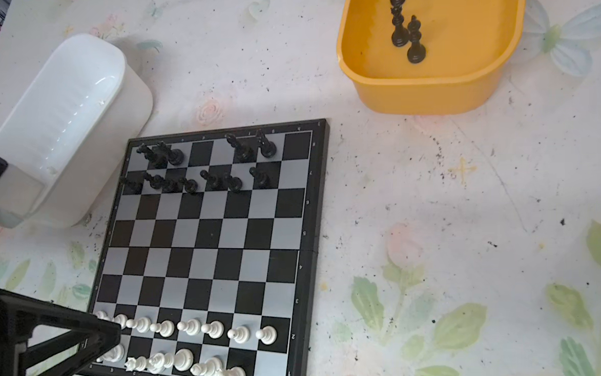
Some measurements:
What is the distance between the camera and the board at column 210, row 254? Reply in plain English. I'd say 38.3 centimetres.
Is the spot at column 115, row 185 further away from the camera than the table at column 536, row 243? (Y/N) Y.
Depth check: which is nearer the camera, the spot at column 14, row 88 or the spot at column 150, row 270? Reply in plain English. That's the spot at column 150, row 270.
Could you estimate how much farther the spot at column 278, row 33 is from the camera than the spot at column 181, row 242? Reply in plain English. Estimated 9.7 centimetres.
